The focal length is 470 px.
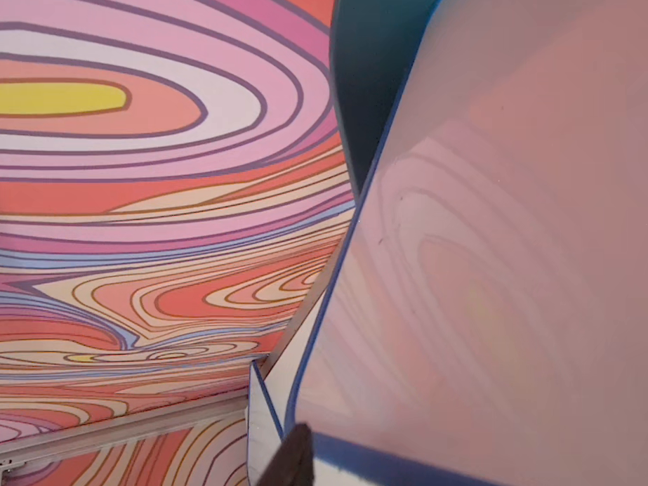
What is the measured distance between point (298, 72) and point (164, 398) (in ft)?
2.415

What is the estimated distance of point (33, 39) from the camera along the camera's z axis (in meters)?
0.251

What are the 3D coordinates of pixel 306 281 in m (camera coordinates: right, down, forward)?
(-0.016, 0.040, 0.586)

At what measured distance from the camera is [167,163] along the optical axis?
355 millimetres

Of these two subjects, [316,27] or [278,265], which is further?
[278,265]

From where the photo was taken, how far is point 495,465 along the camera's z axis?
0.091 meters

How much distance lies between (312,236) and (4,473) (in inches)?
27.01

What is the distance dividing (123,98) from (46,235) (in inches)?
6.58

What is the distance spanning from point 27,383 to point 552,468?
74.1cm

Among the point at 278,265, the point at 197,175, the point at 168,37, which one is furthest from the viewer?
the point at 278,265

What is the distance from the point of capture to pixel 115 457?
91.3cm

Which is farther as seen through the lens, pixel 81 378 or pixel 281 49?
pixel 81 378

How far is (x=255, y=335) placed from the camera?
0.716 m

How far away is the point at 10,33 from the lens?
0.247 metres

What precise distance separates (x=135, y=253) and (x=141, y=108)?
0.184 m

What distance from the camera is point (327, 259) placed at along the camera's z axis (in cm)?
54.3

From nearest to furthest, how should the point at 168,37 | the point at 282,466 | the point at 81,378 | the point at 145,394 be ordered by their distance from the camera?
the point at 282,466 → the point at 168,37 → the point at 81,378 → the point at 145,394

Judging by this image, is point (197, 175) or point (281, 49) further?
point (197, 175)

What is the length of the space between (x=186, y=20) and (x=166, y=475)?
840 millimetres

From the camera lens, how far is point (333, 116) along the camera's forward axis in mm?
334

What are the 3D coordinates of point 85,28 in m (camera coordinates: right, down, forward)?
(-0.117, -0.101, 0.249)

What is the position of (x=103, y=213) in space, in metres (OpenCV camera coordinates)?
(-0.163, -0.024, 0.394)

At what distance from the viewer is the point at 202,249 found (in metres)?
0.473
